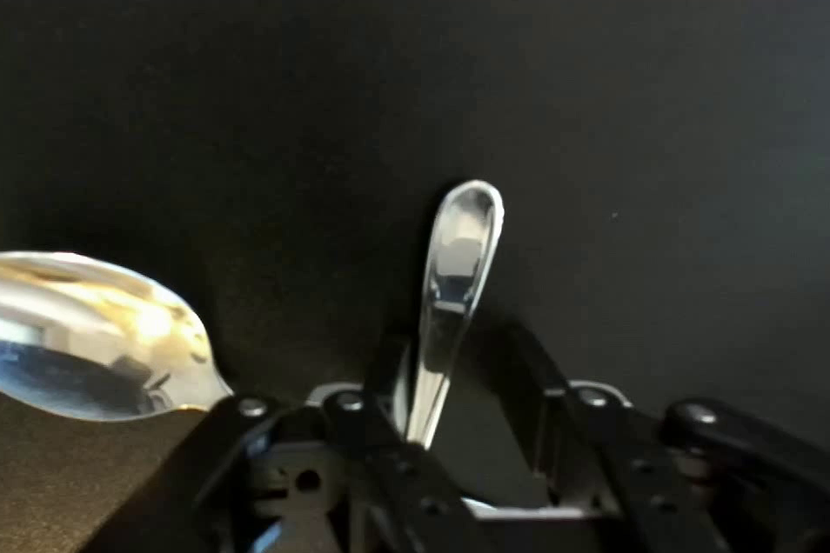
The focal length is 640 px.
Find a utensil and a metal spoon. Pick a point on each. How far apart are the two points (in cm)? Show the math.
Utensil: at (471, 209), depth ≈ 15.5 cm
Metal spoon: at (61, 327), depth ≈ 13.0 cm
Offset across the image ≈ 9.3 cm
Depth offset = 15.5 - 13.0 = 2.5 cm
Total distance = √(offset across the image² + depth offset²) = √(9.3² + 2.5²) = 9.6 cm
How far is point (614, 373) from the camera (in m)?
0.178
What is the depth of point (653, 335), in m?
0.176
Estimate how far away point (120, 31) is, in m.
0.134
